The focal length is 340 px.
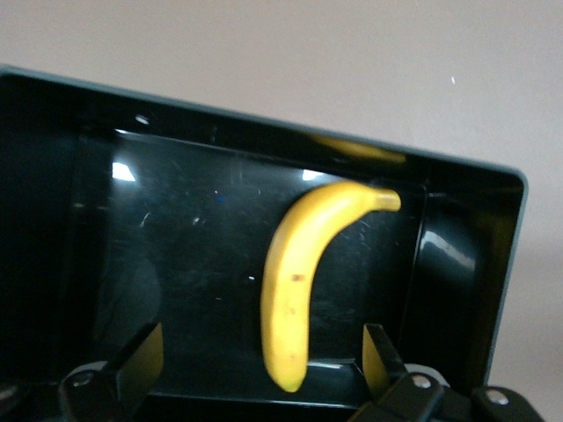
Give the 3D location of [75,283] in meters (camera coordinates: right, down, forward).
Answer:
(-0.171, 0.056, 0.277)

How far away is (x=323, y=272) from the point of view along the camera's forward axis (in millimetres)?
308

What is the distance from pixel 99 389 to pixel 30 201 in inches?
6.88

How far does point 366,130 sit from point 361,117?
0.041 feet

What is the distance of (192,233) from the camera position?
28.8cm

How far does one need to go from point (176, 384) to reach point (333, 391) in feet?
0.47

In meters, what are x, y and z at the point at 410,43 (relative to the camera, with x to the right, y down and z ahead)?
(0.113, -0.154, 0.304)

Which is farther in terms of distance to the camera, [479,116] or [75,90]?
[479,116]

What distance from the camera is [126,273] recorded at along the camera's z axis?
28.3 cm

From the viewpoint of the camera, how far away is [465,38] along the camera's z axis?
311 mm

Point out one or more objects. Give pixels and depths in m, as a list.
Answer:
- banana [303, 272]: 0.265 m
- box [500, 256]: 0.227 m

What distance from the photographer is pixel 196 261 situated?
29.0 centimetres

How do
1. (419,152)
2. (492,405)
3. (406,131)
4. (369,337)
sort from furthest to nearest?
(406,131) > (419,152) > (369,337) > (492,405)

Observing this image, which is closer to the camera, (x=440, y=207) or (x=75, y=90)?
(x=75, y=90)

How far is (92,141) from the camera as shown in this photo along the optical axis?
0.27 m

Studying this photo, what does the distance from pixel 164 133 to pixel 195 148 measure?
0.093ft

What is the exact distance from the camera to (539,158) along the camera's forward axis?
1.087 feet

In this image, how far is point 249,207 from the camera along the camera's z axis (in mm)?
293
